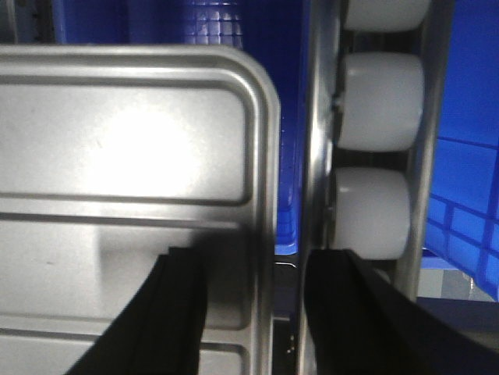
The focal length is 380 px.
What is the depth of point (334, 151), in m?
0.131
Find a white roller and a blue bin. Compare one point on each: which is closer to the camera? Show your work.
White roller: at (383, 95), depth ≈ 11.7 cm
Blue bin: at (146, 19), depth ≈ 61.2 cm
Compare the depths: 11.7 < 61.2
Closer: white roller
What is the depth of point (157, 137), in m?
0.119
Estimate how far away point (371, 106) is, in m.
0.119
